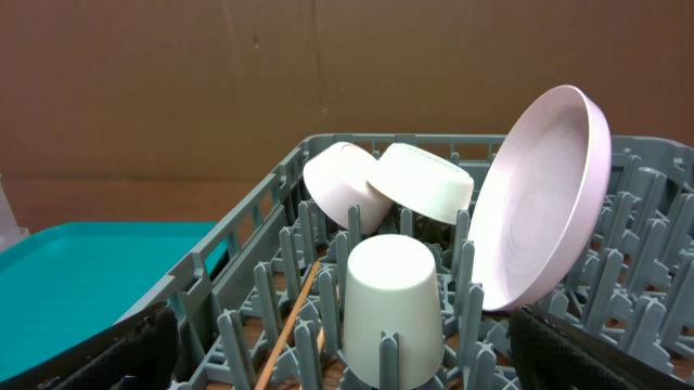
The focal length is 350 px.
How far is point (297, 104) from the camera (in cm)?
59.1
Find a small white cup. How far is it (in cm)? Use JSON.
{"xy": [392, 299], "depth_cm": 20.2}
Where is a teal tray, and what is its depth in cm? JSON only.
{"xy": [80, 271], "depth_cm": 43.0}
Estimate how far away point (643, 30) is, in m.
0.47
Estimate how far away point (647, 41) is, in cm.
47.4
